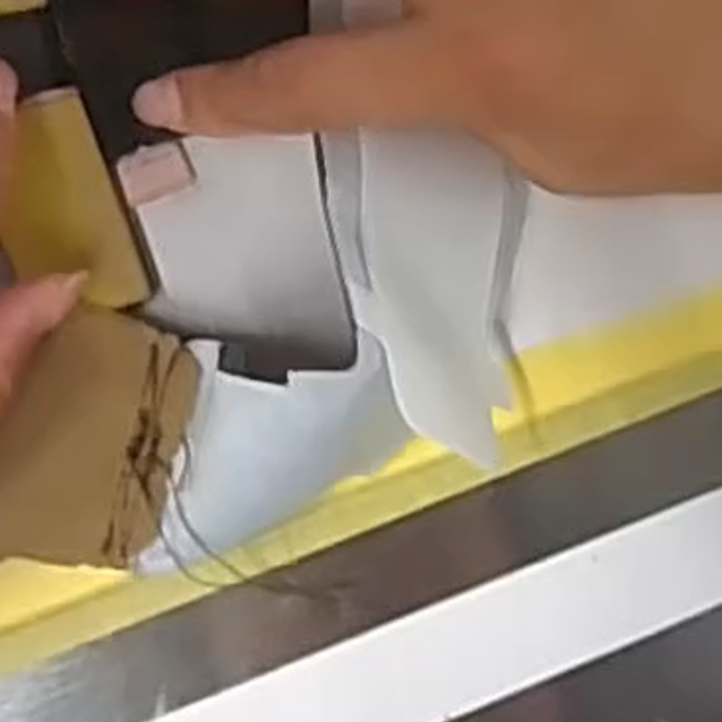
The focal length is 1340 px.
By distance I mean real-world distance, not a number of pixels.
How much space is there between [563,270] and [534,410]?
0.03 meters

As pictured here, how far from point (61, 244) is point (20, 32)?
1.87 inches

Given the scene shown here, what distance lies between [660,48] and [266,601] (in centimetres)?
14.4

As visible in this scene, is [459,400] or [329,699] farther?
[329,699]

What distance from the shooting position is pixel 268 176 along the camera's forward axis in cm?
29.8

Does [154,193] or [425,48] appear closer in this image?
[425,48]

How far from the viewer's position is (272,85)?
0.876ft

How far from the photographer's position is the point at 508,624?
0.30 m

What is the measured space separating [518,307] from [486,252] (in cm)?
1.8

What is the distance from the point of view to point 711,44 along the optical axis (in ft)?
0.80

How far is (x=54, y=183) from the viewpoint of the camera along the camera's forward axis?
0.29 m

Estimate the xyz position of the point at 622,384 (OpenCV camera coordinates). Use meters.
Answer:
(0.059, 0.005, 0.301)

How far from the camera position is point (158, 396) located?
290 millimetres

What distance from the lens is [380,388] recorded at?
251 mm

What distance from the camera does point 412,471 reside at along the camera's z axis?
0.30 meters

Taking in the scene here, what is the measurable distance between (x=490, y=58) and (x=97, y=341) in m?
0.10

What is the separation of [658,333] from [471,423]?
2.19 inches

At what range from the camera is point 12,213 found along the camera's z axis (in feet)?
0.94

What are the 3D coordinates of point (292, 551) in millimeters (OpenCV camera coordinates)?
(-15, 41, 297)

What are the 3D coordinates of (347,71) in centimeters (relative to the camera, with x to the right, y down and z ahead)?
(-0.3, -5.6, 25.9)

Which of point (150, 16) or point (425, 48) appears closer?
point (425, 48)
